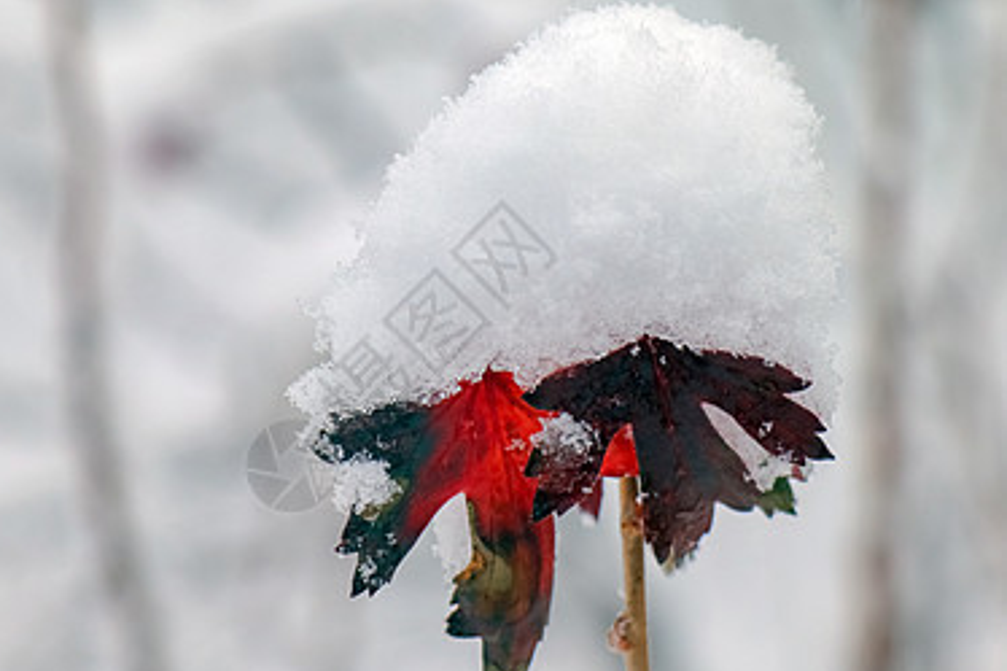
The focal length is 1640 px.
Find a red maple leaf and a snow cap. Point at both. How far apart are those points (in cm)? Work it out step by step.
Red maple leaf: at (496, 510), depth: about 25.9 cm
Snow cap: at (591, 216), depth: about 24.9 cm
Difference in the image plane: about 4.7 cm
Depth difference = 25.9 - 24.9 = 1.0 cm
Total distance = sqrt(difference in the image plane^2 + depth difference^2) = sqrt(4.7^2 + 1.0^2) = 4.8 cm
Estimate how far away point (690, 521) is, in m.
0.241
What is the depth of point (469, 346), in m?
0.250
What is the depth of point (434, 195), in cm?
25.9
